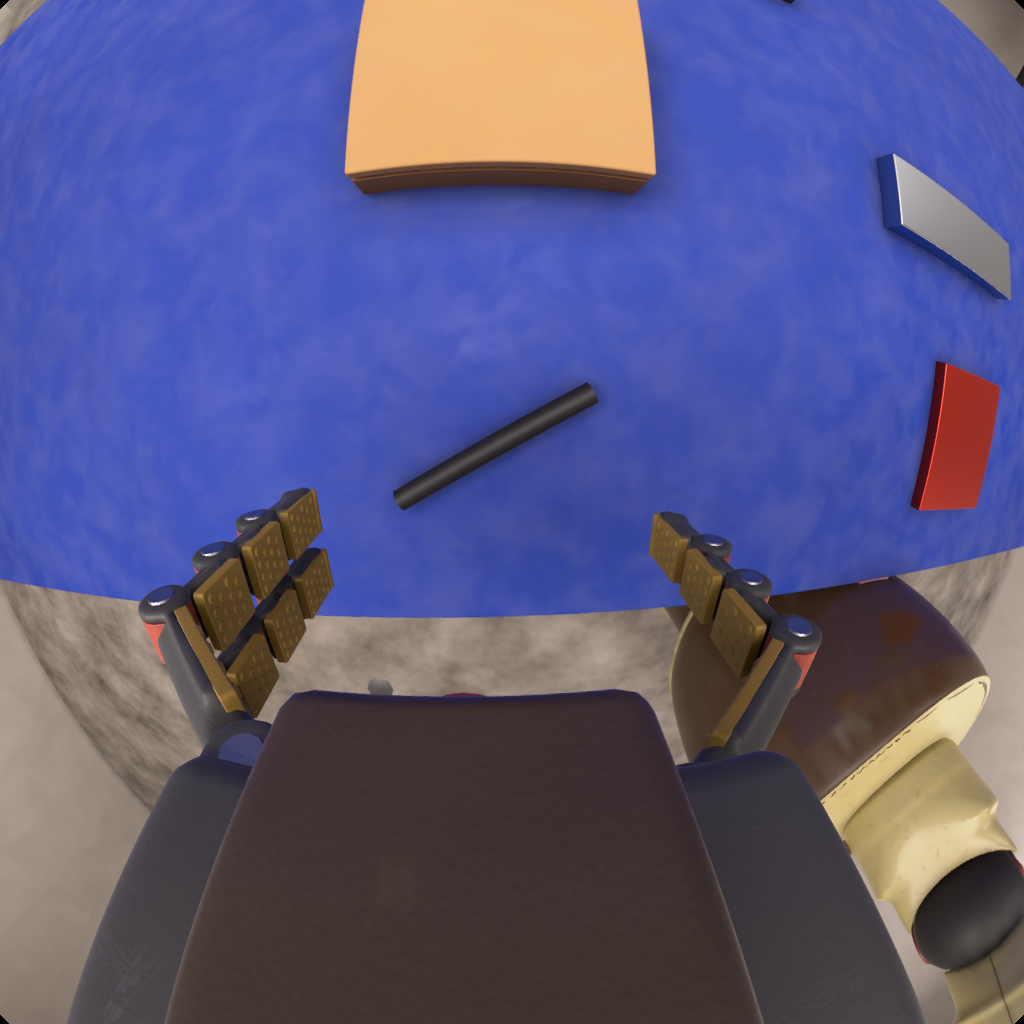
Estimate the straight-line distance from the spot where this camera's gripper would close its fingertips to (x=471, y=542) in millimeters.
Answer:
152

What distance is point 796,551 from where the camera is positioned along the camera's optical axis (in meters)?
0.339

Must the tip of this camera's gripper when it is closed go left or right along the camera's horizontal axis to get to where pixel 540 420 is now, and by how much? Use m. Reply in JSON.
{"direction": "right", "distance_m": 0.028}

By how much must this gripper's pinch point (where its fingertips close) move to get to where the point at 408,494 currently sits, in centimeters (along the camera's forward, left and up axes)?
(11.6, 6.0, 2.1)

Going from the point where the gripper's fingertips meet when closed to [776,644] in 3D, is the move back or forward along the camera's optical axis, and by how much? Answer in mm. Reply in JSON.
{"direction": "back", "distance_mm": 80}

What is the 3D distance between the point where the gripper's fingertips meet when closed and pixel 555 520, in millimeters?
152

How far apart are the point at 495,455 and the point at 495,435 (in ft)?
0.043

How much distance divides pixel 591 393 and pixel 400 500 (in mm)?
144

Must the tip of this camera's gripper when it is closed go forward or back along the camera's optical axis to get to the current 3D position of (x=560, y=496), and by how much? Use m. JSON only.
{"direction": "forward", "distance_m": 0.139}

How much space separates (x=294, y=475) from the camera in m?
0.291

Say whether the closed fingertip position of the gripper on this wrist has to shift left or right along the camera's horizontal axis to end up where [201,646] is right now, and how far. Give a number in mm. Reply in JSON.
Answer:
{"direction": "left", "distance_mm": 52}

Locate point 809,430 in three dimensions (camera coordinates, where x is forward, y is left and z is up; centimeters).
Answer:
(29.6, -24.7, 6.8)

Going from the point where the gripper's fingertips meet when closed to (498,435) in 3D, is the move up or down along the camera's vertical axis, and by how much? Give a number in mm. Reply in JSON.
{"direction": "up", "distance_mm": 59}

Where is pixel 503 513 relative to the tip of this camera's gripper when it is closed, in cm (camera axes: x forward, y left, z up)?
(14.2, -0.4, 0.8)

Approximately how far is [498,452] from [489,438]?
0.011 m

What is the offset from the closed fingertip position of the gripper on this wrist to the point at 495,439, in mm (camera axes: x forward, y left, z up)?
(107, 1, 56)

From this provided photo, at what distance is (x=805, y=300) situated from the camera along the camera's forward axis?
255 millimetres

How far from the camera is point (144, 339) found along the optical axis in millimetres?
238

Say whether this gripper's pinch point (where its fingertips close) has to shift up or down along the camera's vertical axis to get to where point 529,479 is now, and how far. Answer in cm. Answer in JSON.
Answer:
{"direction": "up", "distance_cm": 3.2}

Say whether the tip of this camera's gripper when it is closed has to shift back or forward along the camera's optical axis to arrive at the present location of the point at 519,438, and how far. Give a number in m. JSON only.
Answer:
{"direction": "forward", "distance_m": 0.106}
